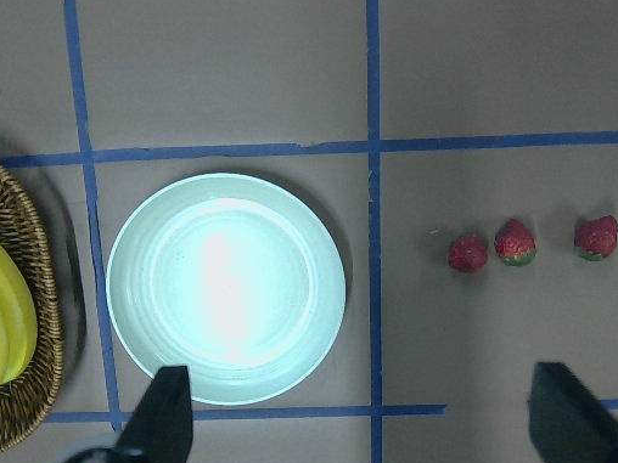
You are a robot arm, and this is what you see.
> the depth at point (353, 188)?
18.7 in
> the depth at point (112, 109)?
18.4 in
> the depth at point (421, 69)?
17.9 in
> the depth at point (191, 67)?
18.1 in
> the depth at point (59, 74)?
18.3 in
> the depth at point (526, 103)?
18.0 in
